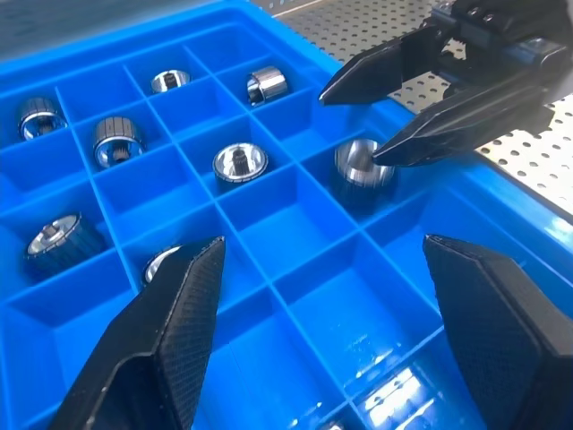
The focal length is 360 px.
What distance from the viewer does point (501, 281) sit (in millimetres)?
71

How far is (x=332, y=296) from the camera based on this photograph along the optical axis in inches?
7.27

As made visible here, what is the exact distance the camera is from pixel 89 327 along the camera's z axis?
0.176m

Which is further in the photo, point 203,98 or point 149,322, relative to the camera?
point 203,98

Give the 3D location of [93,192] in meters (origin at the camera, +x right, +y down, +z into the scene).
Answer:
(-0.112, -0.015, 0.200)

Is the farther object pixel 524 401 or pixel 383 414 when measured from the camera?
pixel 383 414

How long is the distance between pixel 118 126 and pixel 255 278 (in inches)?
5.48

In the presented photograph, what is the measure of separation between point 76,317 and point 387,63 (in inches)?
8.41

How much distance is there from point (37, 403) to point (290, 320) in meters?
0.102

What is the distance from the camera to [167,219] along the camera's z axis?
212mm

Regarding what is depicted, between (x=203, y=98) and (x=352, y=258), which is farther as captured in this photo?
(x=203, y=98)

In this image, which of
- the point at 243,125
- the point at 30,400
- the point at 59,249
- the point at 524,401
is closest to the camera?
the point at 524,401

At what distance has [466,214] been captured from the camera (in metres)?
0.172

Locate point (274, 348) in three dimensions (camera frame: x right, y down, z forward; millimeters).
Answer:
(-7, 63, 168)

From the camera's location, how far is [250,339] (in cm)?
17.2

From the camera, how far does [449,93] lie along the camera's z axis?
189 mm

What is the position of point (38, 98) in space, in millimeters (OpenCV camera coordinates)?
(-171, -82, 236)

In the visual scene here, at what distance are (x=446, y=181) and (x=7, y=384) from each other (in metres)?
0.203

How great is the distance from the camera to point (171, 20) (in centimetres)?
26.2

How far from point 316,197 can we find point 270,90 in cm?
10.7

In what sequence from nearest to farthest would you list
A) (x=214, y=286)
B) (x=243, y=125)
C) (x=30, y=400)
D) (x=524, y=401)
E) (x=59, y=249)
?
(x=524, y=401) < (x=214, y=286) < (x=30, y=400) < (x=59, y=249) < (x=243, y=125)

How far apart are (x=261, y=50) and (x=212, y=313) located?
244mm

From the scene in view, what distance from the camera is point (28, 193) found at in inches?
8.67
